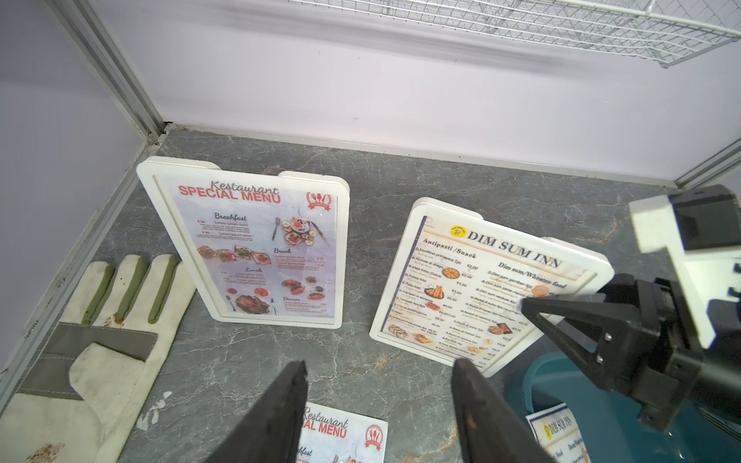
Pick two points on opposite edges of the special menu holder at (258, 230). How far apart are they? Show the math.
Physical size ~ 16.8 cm
Edges: (171, 237), (346, 249)
Apparent size = sqrt((346 - 171)**2 + (249 - 237)**2) = 175 px
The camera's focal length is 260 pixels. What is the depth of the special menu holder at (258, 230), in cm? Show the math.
Depth = focal length * physical size / apparent size = 260 * 16.8 / 175 = 25.0 cm
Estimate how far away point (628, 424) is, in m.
0.343
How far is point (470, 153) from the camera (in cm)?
57.8
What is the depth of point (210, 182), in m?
0.212
